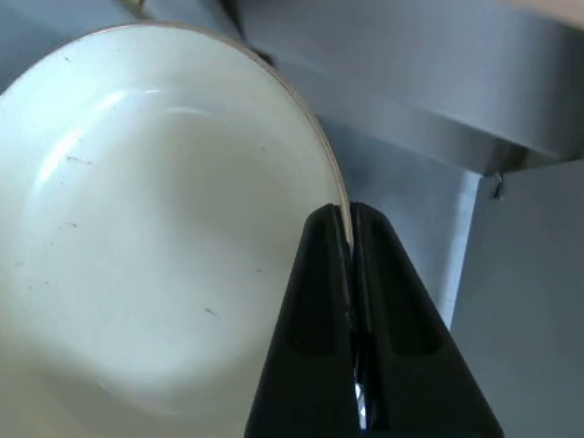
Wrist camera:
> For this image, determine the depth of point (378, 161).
92 centimetres.
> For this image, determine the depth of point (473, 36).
50 centimetres.
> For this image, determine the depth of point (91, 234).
25 centimetres.
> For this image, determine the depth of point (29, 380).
23 centimetres.
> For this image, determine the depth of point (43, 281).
25 centimetres.
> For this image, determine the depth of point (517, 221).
58 centimetres.
